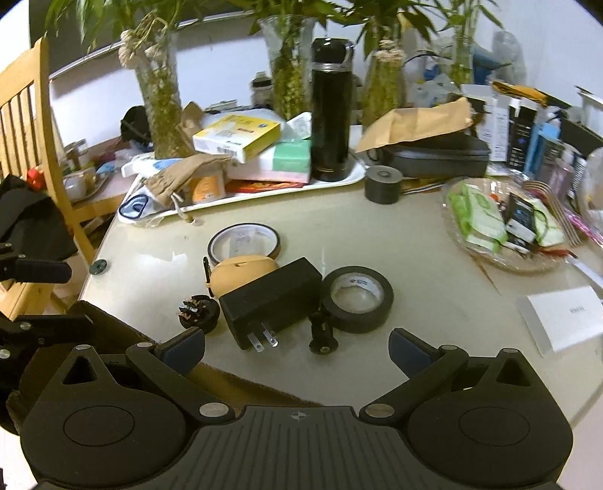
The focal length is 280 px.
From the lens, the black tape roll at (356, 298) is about 285 mm away.
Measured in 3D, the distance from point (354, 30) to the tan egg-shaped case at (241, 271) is 1032 mm.
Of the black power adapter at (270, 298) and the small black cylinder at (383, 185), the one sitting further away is the small black cylinder.
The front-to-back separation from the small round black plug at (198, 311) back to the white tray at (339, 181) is 206 mm.
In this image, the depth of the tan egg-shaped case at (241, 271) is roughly 256 mm.
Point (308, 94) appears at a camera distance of 479 mm.
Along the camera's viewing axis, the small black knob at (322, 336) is 235 mm out.
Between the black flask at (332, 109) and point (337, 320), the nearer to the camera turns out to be point (337, 320).
